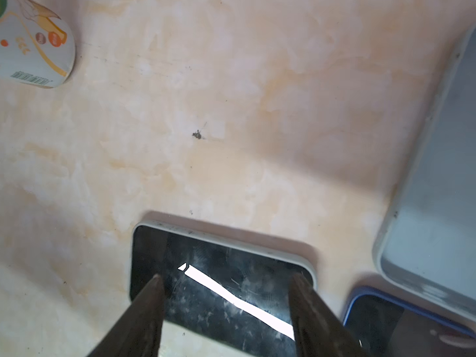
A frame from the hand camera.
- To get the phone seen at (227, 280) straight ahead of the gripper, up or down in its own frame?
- down
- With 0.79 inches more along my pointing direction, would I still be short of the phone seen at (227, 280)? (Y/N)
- Y
